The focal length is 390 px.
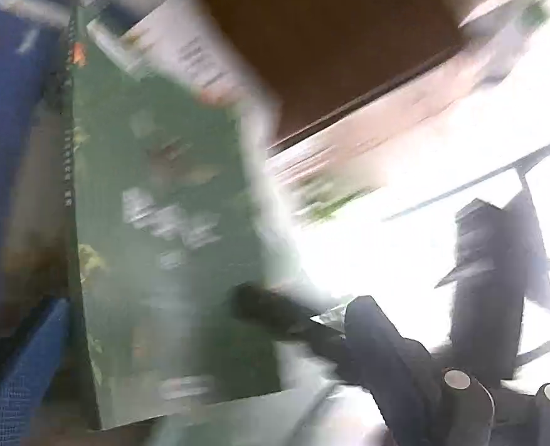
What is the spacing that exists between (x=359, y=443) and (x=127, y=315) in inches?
12.37

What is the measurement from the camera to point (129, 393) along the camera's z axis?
127 millimetres

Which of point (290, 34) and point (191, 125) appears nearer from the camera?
point (191, 125)

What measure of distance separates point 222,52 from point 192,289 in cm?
27.4

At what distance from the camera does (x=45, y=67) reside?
0.165 metres

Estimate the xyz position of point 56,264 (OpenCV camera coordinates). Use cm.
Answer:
(-9.2, 2.0, 14.6)

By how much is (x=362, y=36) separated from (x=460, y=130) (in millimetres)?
1312

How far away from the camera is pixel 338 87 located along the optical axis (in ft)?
1.260

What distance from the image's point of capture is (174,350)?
159mm

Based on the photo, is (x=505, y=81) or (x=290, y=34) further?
(x=505, y=81)

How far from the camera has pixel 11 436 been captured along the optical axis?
6.2cm

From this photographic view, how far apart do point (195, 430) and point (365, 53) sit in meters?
0.361

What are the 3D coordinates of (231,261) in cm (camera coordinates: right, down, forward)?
(-2.5, 2.3, 22.3)

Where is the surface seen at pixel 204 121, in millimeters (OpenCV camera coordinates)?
(-47, -70, 255)

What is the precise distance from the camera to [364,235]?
1751 millimetres

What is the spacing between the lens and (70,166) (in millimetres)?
140

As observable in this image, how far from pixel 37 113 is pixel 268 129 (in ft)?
0.857

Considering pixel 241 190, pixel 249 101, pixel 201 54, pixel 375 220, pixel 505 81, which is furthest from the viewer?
pixel 375 220

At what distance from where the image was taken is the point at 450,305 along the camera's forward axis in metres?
0.220

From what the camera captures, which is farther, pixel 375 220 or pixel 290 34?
pixel 375 220

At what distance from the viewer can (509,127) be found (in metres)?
1.348

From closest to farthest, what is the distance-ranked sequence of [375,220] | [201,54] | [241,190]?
[241,190]
[201,54]
[375,220]

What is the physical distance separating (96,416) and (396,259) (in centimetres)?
166.9
